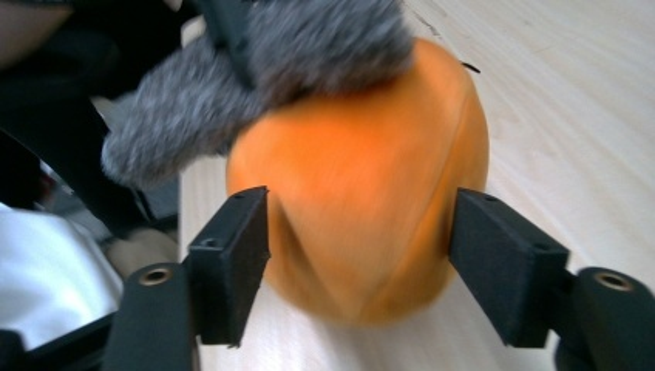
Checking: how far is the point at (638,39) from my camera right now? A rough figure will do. Roughly 11 inches
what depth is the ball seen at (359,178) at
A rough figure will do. Roughly 4 inches
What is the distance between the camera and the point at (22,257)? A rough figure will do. Roughly 11 inches
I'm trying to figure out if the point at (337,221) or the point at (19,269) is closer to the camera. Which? The point at (337,221)
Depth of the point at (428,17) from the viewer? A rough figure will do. Roughly 14 inches
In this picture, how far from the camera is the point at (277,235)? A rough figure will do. Roughly 5 inches
